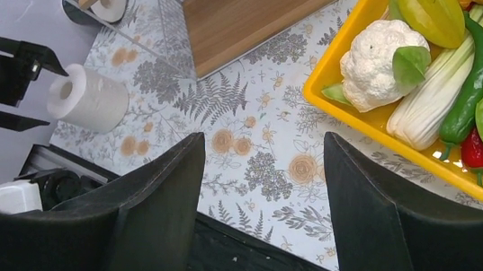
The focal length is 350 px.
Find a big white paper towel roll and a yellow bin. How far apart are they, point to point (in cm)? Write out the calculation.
Big white paper towel roll: at (87, 100), depth ≈ 62.8 cm
Yellow bin: at (449, 171), depth ≈ 34.7 cm
Difference across the image ≈ 50.5 cm
Depth difference = 62.8 - 34.7 = 28.1 cm
Distance = sqrt(difference across the image^2 + depth difference^2) = sqrt(50.5^2 + 28.1^2) = 57.8 cm
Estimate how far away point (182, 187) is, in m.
0.109
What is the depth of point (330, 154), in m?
0.132
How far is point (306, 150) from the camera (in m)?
0.494
